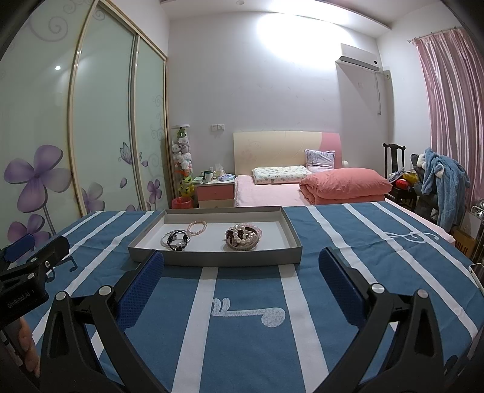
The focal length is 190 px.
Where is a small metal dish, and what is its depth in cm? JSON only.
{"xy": [243, 239], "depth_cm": 36.3}
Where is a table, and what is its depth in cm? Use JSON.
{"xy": [248, 342], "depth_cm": 16.5}
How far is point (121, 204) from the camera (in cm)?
129.4
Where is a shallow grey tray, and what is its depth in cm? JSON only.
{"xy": [212, 259], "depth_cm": 29.7}
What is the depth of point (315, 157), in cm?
219.8
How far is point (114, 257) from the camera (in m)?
0.32
